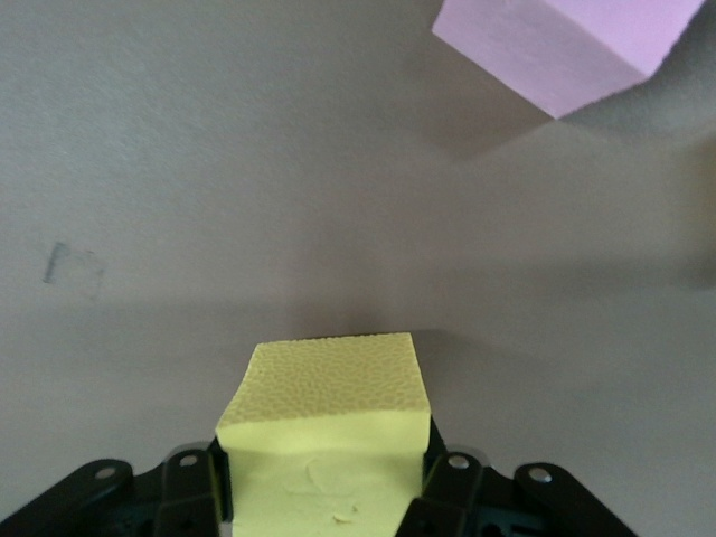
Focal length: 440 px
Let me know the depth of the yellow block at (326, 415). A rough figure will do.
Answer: approx. 11 cm
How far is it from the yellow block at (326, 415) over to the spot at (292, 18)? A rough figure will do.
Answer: approx. 15 cm
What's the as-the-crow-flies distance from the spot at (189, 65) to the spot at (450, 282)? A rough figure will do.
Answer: approx. 14 cm
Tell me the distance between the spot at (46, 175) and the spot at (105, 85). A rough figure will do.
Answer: approx. 5 cm
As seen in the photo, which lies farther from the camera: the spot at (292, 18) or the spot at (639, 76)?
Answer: the spot at (292, 18)
